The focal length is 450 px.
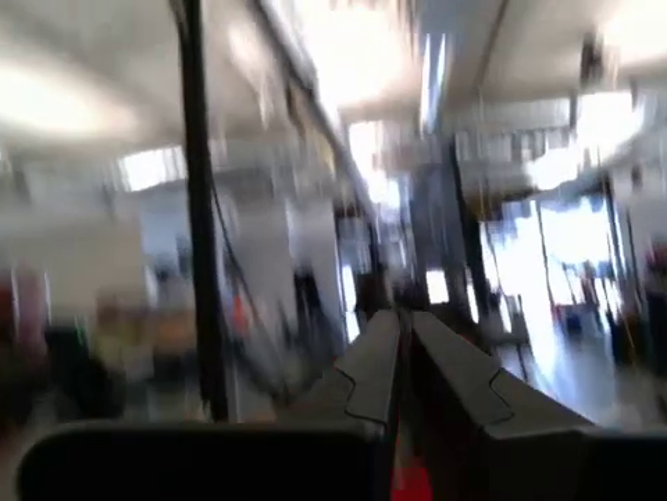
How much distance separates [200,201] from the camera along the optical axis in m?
0.83

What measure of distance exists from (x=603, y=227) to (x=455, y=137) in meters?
1.74

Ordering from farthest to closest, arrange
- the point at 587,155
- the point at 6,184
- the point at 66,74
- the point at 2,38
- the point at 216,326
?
the point at 587,155 > the point at 6,184 > the point at 66,74 > the point at 2,38 > the point at 216,326

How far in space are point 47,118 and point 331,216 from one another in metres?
2.39

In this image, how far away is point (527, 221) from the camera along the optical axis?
4670mm

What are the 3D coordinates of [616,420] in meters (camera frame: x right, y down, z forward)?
(1.890, 1.139, 2.890)

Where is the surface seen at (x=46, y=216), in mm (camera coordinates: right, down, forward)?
(-2390, -283, 3886)

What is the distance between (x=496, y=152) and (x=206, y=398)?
4391 mm

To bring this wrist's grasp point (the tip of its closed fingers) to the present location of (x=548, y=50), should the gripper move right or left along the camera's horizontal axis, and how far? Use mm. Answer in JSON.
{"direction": "right", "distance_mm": 1700}

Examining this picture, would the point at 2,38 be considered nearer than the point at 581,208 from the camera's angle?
Yes

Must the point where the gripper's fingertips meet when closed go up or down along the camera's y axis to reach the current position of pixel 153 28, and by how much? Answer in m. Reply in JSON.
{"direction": "up", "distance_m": 1.393}

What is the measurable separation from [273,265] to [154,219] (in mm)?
1094

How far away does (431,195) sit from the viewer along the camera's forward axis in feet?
4.34

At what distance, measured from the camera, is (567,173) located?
4.52 meters

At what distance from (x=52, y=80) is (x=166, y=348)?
2.20 metres

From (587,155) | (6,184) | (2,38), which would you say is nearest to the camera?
(2,38)

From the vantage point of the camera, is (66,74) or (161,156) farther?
(161,156)

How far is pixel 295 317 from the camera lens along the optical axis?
417.3 centimetres

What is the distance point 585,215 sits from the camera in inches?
176.84

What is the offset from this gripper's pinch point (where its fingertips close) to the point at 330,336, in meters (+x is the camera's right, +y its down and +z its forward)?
(-0.042, 0.737, 3.901)

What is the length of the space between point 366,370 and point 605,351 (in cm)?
492.0

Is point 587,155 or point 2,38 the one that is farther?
point 587,155

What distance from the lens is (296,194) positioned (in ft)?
14.34

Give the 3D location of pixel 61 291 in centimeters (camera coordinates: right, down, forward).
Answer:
(-220.9, 33.5, 378.7)

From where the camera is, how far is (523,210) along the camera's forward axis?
470.0 centimetres

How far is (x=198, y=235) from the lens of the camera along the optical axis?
2.707ft

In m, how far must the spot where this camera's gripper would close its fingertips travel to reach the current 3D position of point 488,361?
0.03
